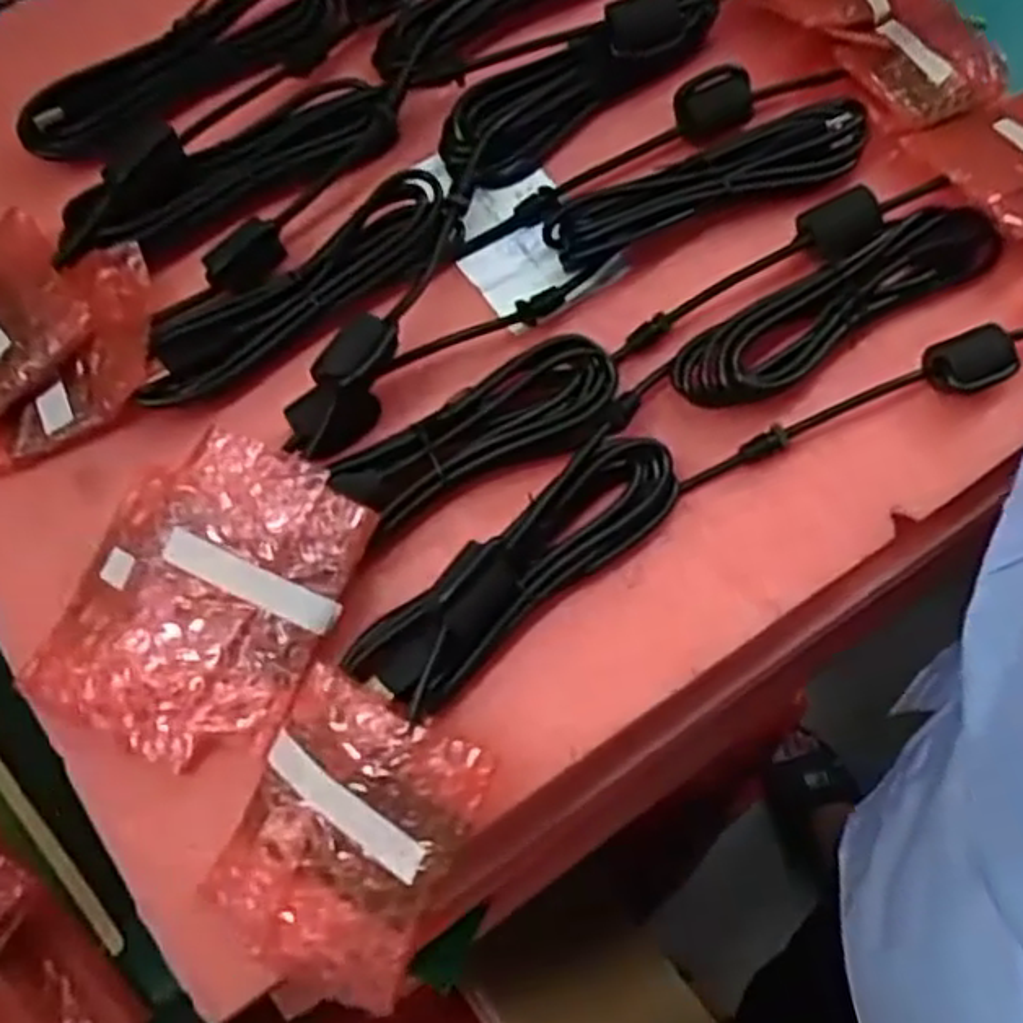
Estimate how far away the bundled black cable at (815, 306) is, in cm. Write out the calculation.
Edge pixels: (683, 398), (991, 219)
Physical size ≈ 14.7 cm
Size in pixels = √((991 - 683)² + (398 - 219)²) = 356 px
Focal length ≈ 990 px
Depth = focal length · physical size / size in pixels = 990 · 14.7 / 356 = 40.9 cm
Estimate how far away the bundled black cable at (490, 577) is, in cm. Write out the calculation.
Edge pixels: (381, 688), (668, 448)
Physical size ≈ 13.4 cm
Size in pixels = √((668 - 381)² + (688 - 448)²) = 374 px
Depth = focal length · physical size / size in pixels = 990 · 13.4 / 374 = 35.5 cm
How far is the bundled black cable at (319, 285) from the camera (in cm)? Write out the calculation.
Edge pixels: (139, 392), (442, 209)
Physical size ≈ 14.1 cm
Size in pixels = √((442 - 139)² + (392 - 209)²) = 354 px
Depth = focal length · physical size / size in pixels = 990 · 14.1 / 354 = 39.4 cm
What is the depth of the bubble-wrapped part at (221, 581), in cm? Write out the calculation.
Edge pixels: (296, 458), (131, 753)
Physical size ≈ 11.9 cm
Size in pixels = √((296 - 131)² + (753 - 458)²) = 338 px
Depth = focal length · physical size / size in pixels = 990 · 11.9 / 338 = 34.9 cm
